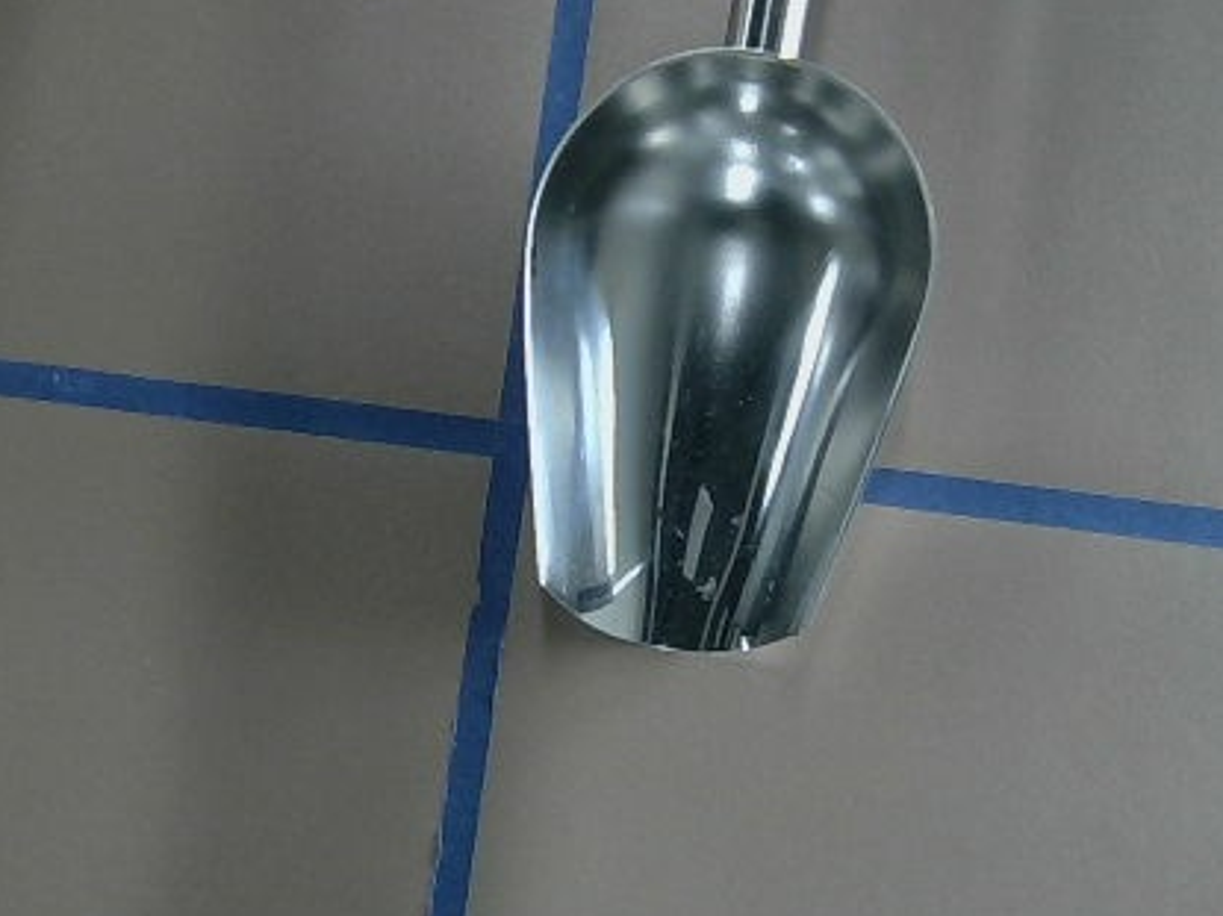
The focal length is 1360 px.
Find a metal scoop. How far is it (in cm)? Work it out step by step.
Location: (723, 360)
Edges: (528, 226), (929, 226)
Size in pixels = 929 - 528 = 401 px
True size ~ 9.5 cm
Distance from the camera = focal length * true size / size in pixels = 1360 * 9.5 / 401 = 32.2 cm
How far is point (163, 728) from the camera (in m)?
0.36
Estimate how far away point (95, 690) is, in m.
0.37
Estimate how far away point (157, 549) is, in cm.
36.8
